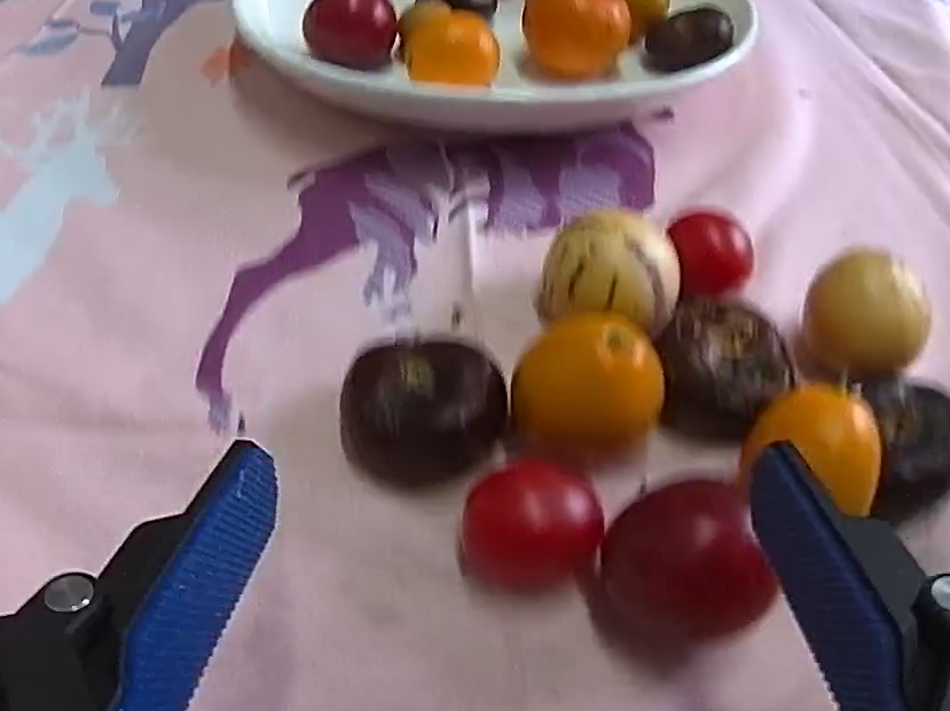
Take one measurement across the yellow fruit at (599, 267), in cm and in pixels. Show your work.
Real span ~ 3.9 cm
Edges: (546, 260), (680, 278)
Apparent span = sqrt((680 - 546)**2 + (278 - 260)**2) = 135 px
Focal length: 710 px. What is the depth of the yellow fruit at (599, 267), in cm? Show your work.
Distance = focal length * real span / apparent span = 710 * 3.9 / 135 = 20.5 cm
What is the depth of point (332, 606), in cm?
14.5
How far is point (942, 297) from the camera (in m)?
0.227
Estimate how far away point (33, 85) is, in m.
0.302
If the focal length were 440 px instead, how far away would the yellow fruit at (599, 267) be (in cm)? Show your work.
Distance = focal length * real span / apparent span = 440 * 3.9 / 135 = 12.7 cm
